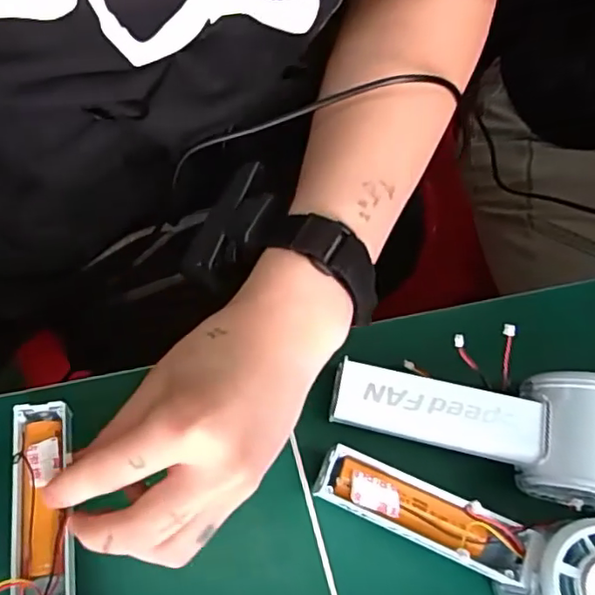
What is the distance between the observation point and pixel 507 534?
0.29 metres

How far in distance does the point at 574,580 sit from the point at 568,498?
0.139 feet

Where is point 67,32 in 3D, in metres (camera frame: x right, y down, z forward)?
(-0.119, -0.136, 0.277)

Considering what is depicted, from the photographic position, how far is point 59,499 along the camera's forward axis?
23.2 centimetres

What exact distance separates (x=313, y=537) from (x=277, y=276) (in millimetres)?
138

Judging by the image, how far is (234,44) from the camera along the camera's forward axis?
0.32 metres

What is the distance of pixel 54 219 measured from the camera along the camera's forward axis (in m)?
0.35

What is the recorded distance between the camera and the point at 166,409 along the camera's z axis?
22.5 centimetres

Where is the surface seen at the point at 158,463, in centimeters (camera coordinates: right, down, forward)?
(-5.8, 6.7, 22.2)

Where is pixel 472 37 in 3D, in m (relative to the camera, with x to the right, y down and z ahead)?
(0.087, -0.140, 0.343)

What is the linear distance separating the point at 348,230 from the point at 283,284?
0.138 feet

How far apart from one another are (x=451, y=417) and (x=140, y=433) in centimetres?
16.2

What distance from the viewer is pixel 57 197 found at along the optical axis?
348 millimetres

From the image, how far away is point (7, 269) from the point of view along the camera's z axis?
0.36 meters

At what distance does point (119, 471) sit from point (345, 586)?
143 mm

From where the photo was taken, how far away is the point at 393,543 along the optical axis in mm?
313

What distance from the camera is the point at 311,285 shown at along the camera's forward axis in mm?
284
